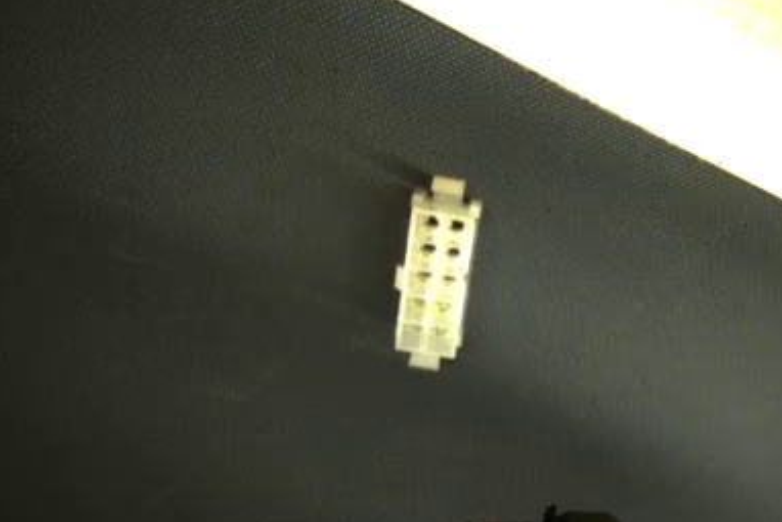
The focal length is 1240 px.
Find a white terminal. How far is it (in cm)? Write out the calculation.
Location: (432, 283)
Endpoints: (420, 366), (448, 178)
Apparent span = √((448 - 420)² + (366 - 178)²) = 190 px
Physical span ≈ 3.1 cm
Distance = focal length · physical span / apparent span = 1240 · 3.1 / 190 = 20.2 cm
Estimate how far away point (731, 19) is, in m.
0.199
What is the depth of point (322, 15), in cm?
18.7
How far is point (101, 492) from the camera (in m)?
0.204
